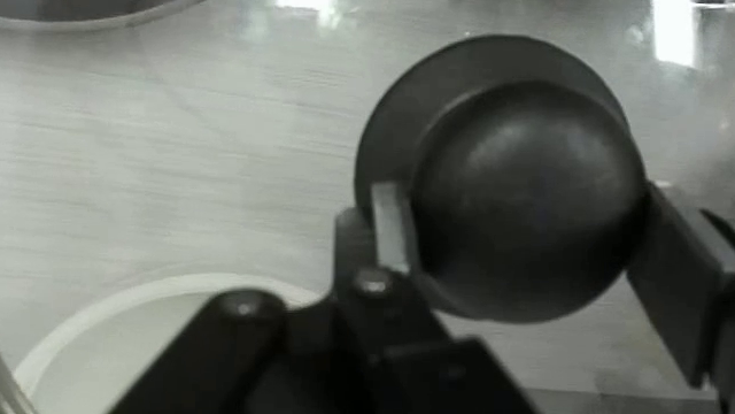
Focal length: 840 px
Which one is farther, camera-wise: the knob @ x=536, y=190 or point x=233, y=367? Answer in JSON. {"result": "knob @ x=536, y=190"}
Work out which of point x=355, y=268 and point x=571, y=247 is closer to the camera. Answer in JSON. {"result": "point x=355, y=268"}
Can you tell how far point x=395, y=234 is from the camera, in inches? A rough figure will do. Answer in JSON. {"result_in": 6}
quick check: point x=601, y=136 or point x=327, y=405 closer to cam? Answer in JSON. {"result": "point x=327, y=405"}
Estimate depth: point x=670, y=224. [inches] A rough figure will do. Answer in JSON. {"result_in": 6}
